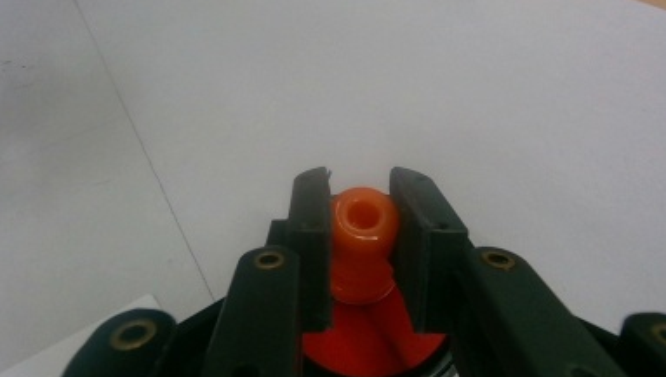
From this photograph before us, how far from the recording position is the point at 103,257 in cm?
13.8

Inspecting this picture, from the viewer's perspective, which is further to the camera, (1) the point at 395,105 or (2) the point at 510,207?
(1) the point at 395,105

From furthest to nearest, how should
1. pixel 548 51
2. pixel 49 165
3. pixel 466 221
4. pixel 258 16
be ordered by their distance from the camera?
pixel 258 16 > pixel 548 51 > pixel 49 165 > pixel 466 221

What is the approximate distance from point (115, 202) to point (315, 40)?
0.141 m

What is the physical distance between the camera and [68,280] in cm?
13.3

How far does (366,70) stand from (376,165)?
0.068 metres

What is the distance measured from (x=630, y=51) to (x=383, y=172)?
0.161m

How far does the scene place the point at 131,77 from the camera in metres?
0.208

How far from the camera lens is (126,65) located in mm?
216

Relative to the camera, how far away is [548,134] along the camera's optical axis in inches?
6.59

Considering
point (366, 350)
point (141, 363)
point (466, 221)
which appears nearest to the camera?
point (141, 363)

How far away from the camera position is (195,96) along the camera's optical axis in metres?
0.195

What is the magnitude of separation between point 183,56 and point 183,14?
52 mm

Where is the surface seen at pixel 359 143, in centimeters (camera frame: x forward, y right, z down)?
(16.9, 1.2, -2.0)

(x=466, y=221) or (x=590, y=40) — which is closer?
(x=466, y=221)

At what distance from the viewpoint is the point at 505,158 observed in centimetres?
15.9

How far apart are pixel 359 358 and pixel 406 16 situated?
208 millimetres

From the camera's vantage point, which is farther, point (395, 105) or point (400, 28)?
point (400, 28)

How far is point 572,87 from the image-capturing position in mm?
187

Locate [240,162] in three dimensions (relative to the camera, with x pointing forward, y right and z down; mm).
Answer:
(165, -40, -11)

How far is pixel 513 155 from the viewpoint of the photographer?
16.1 cm

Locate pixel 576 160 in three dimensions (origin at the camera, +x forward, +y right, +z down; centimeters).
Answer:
(15.7, 10.1, -1.2)

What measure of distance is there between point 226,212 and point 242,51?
0.115 m
